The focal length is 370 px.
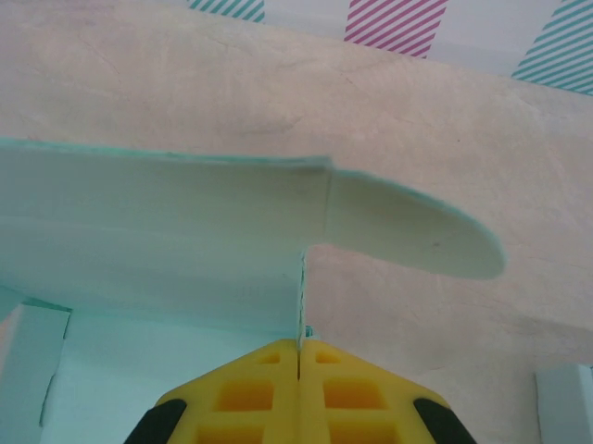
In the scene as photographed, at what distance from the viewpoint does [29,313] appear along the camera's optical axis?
197 mm

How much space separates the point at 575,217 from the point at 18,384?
388 mm

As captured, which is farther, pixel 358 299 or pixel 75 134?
pixel 75 134

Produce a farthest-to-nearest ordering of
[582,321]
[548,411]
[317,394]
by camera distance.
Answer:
[582,321] → [548,411] → [317,394]

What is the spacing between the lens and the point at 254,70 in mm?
348

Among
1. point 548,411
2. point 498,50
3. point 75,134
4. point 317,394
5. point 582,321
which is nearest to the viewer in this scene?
point 317,394

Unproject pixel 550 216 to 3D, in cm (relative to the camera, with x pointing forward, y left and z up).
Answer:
(28.1, -20.2, 0.5)

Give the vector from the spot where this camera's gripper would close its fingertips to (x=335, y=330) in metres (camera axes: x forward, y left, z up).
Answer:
(0.142, -0.027, -0.034)

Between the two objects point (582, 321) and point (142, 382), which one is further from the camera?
point (582, 321)

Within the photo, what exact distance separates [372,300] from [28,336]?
0.670 ft

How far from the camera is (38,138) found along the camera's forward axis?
30.1 centimetres

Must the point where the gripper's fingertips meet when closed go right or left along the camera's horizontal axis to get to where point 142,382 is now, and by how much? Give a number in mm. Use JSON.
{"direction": "left", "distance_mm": 88}

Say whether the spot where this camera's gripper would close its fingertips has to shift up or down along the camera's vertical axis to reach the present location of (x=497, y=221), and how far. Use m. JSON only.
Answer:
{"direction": "up", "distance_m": 0.036}

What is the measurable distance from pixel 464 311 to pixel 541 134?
19.1cm

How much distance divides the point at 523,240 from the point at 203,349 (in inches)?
9.50

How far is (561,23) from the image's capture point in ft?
1.04

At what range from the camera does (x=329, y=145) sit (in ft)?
1.01

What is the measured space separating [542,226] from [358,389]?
0.903 ft

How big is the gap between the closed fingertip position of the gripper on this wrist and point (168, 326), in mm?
152

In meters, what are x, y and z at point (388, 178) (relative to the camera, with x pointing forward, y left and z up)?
(0.293, -0.078, 0.037)

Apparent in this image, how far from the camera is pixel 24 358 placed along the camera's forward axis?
0.19 meters

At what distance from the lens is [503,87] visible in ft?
1.14

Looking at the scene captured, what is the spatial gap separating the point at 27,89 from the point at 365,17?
12.78 inches

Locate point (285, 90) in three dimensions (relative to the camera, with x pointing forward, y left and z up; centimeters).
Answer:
(33.7, 0.6, 12.4)

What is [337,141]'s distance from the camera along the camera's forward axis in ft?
1.02

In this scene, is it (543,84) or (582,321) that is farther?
(543,84)

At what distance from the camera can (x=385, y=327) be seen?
0.778 feet
